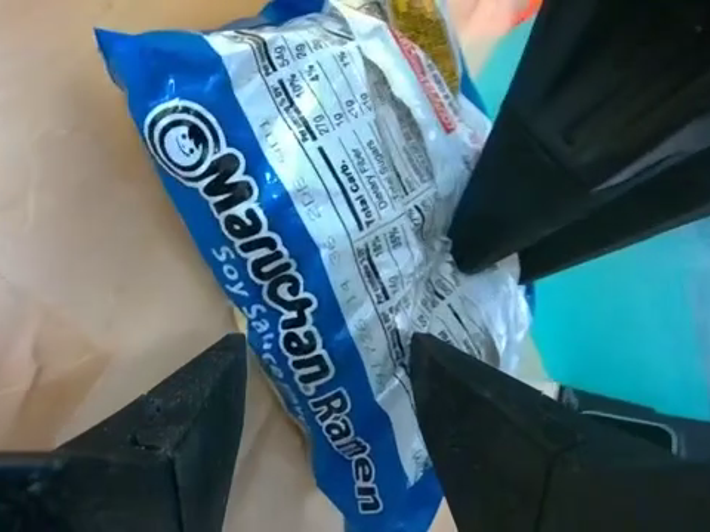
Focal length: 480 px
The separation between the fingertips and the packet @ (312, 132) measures 4.9 cm.
